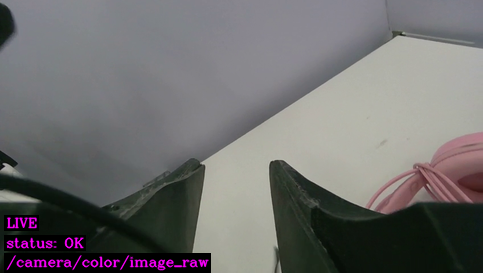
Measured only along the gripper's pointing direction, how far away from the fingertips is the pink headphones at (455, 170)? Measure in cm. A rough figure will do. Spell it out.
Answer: five centimetres
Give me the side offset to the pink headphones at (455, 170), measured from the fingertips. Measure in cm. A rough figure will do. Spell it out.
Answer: right by twenty-three centimetres
